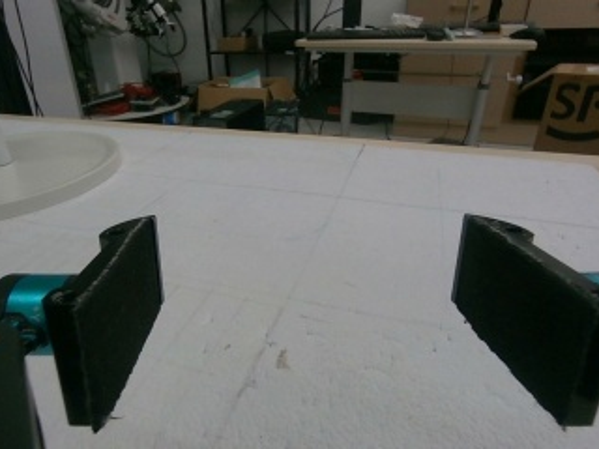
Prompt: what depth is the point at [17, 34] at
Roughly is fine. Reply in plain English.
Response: The point at [17, 34] has a depth from the camera of 1.9m.

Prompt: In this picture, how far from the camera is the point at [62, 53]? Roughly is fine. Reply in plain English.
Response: Along the camera's viewing axis, the point at [62, 53] is 2.1m out.

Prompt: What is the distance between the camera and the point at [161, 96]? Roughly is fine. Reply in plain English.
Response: Along the camera's viewing axis, the point at [161, 96] is 2.9m out.

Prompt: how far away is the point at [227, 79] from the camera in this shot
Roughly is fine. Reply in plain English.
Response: The range from the camera to the point at [227, 79] is 2.8m.

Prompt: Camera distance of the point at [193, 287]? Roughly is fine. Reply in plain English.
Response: The point at [193, 287] has a depth from the camera of 0.2m.

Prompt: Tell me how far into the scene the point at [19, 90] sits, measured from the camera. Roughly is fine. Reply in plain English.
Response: From the lens, the point at [19, 90] is about 1.7m away.

